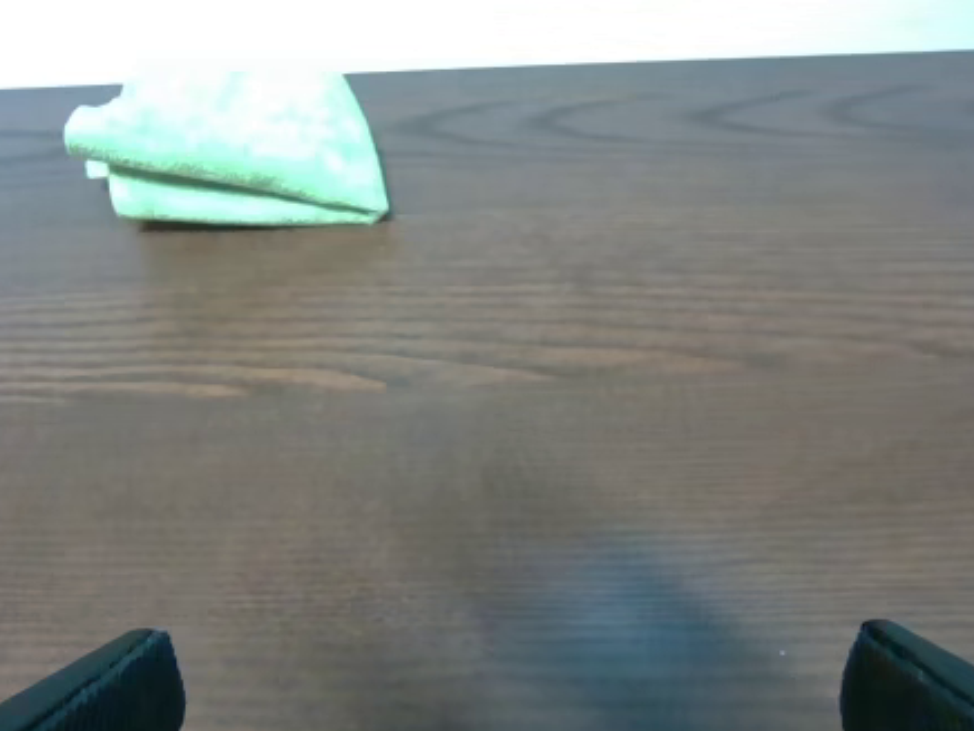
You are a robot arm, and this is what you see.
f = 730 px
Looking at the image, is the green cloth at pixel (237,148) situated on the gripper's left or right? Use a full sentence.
With respect to the fingers, the green cloth at pixel (237,148) is located on the left.
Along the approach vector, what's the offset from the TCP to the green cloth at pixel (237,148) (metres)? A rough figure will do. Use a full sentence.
The forward distance from the fingertips along the tool axis to the green cloth at pixel (237,148) is 0.33 m.
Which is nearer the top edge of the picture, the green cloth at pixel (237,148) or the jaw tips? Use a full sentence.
The green cloth at pixel (237,148) is nearer the top of the picture than the jaw tips.
